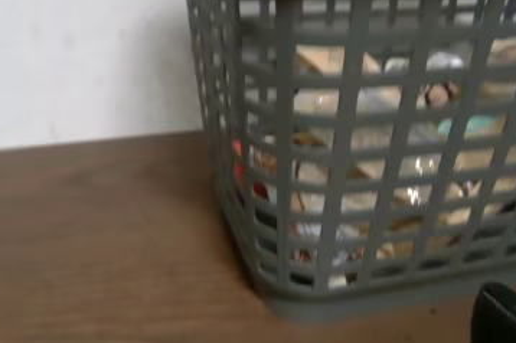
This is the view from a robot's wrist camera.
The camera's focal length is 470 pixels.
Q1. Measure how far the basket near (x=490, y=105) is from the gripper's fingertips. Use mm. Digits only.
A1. 233

